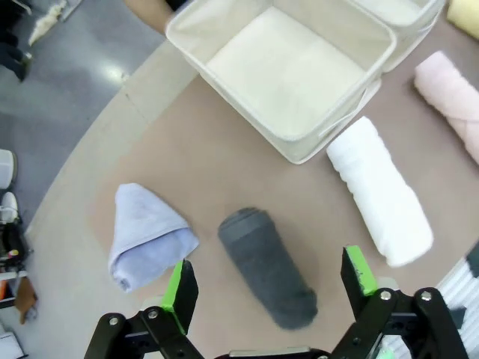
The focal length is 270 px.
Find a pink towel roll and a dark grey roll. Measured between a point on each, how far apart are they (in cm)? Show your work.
Pink towel roll: pixel (439, 82), depth ≈ 31.3 cm
Dark grey roll: pixel (250, 238), depth ≈ 38.2 cm
Gap across the image ≈ 37.4 cm
Depth gap = 38.2 - 31.3 = 6.9 cm
Total distance = sqrt(gap across the image^2 + depth gap^2) = sqrt(37.4^2 + 6.9^2) = 38.0 cm
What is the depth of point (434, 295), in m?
0.079
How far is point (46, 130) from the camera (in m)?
1.929
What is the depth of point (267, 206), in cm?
44.8
